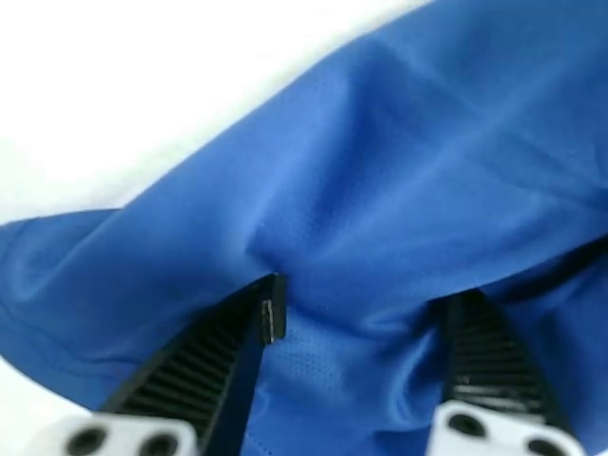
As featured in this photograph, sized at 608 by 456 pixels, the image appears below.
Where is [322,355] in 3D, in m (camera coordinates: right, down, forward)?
(0.008, 0.037, 0.119)

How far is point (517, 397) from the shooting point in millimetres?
80

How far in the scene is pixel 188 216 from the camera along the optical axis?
0.320 feet

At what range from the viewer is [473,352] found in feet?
0.296

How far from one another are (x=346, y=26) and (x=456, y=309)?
69mm

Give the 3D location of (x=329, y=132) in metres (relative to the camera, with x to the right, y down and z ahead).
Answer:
(0.007, -0.019, 0.092)

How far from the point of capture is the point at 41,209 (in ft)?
0.352

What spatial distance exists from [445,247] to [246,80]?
0.061m

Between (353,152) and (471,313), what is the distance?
47mm

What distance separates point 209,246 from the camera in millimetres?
101

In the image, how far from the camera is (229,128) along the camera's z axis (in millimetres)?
94

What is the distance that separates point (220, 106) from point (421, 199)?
0.161 ft

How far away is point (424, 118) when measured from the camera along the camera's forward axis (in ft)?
0.292

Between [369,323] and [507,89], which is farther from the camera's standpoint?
[369,323]

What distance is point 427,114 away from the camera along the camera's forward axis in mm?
89

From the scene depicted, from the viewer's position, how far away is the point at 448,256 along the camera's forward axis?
10.6 centimetres

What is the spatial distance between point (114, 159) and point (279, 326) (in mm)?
57

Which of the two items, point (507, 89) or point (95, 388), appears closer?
point (507, 89)

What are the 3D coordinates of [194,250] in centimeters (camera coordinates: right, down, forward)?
(-2.3, 0.7, 10.1)
